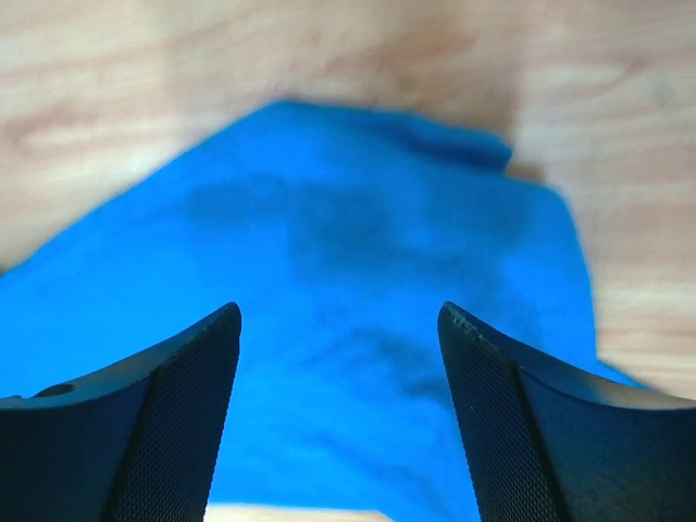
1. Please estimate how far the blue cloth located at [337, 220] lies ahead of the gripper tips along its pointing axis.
1.7 inches more.
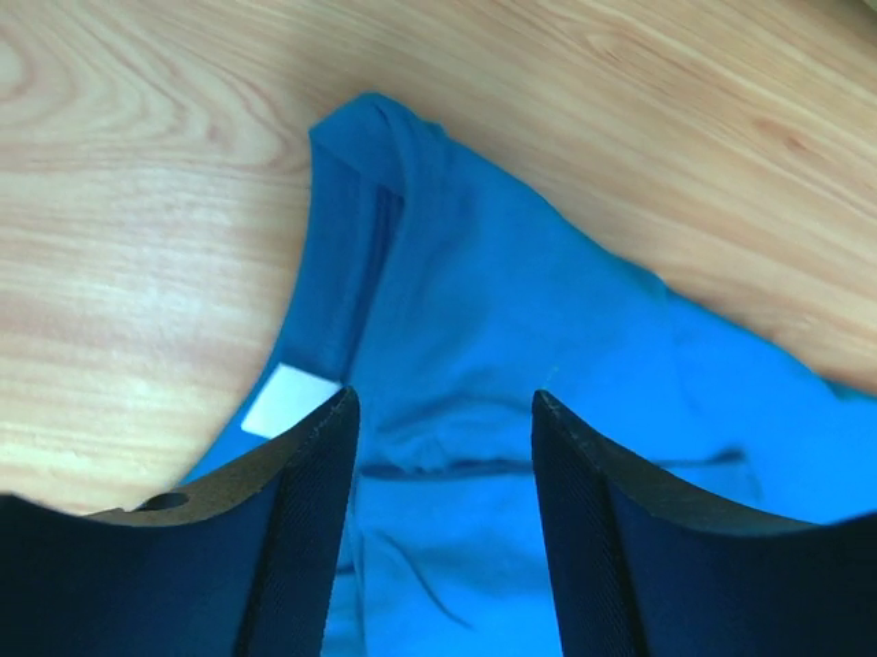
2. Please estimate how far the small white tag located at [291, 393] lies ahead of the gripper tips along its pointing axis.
0.6 inches more.
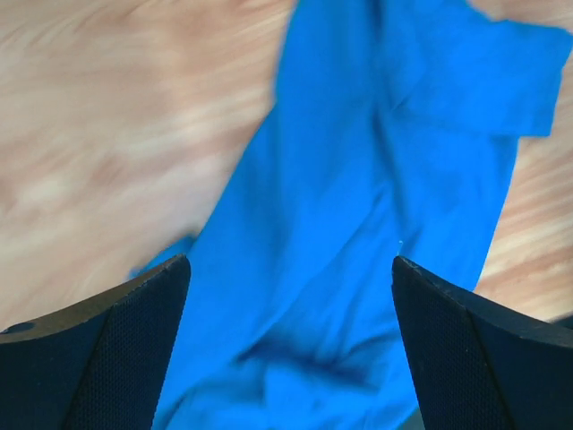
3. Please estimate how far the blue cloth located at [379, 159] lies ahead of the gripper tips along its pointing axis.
5.8 inches more.
